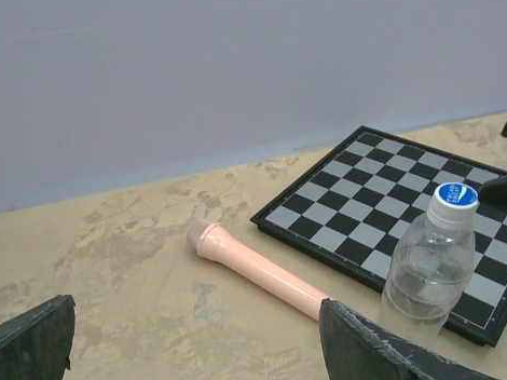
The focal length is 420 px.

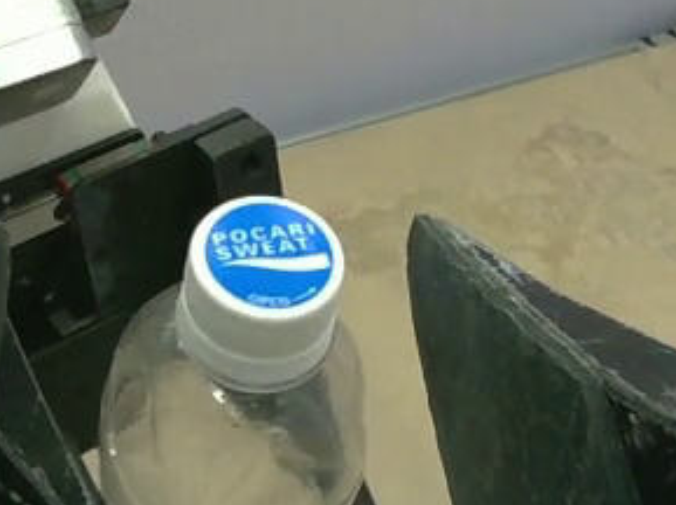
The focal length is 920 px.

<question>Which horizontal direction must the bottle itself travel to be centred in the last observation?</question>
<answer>right</answer>
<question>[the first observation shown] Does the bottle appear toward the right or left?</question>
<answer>right</answer>
